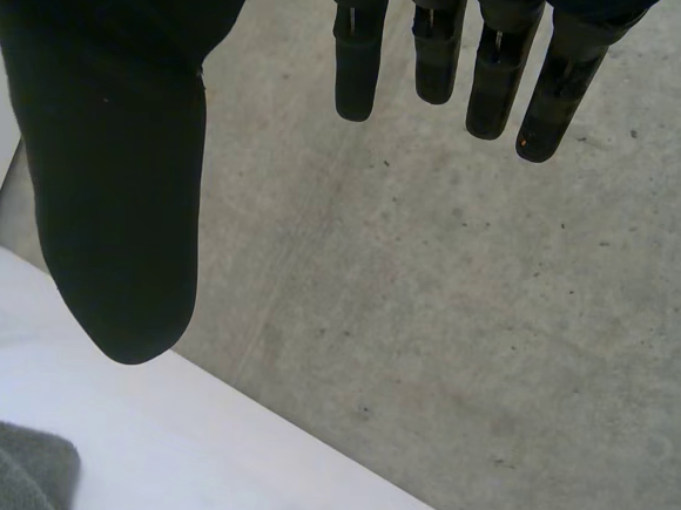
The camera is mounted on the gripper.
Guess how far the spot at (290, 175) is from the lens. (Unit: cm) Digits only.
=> 73.3
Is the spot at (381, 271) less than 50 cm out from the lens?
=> No
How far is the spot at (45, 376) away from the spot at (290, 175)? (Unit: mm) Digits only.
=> 426
